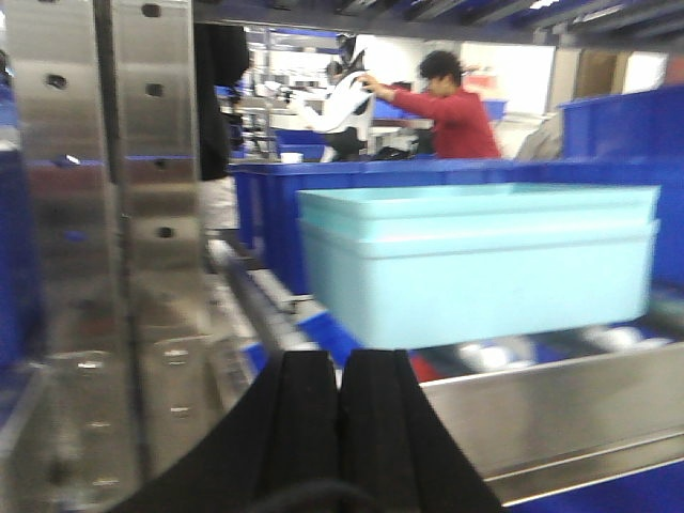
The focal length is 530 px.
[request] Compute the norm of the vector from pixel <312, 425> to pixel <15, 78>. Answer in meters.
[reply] 0.333 m or so.
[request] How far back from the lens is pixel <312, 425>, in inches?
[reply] The depth is 3.5 in.
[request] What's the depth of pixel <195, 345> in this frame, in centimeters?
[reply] The depth is 41.2 cm.
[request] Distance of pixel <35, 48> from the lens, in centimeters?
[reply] Somewhere near 32.0 cm.
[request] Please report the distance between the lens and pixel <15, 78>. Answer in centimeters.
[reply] Somewhere near 33.0 cm.
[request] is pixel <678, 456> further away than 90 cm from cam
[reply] no
